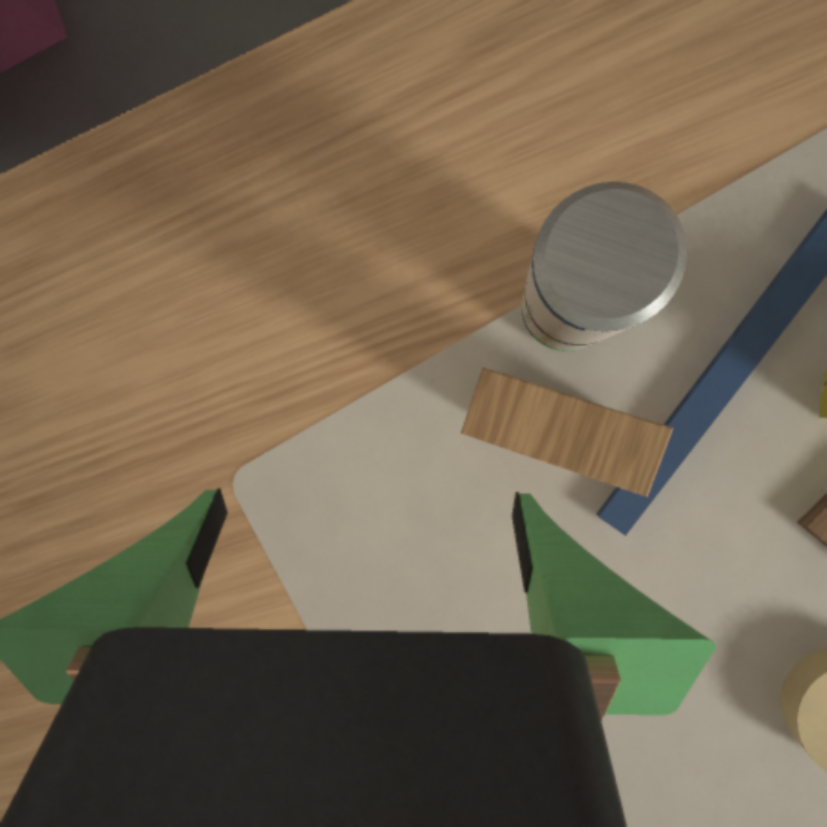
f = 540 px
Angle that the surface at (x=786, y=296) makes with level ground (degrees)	0
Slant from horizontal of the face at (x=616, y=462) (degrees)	0
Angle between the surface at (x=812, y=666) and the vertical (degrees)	0
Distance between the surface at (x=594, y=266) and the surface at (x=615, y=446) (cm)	7
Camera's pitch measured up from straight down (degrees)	10
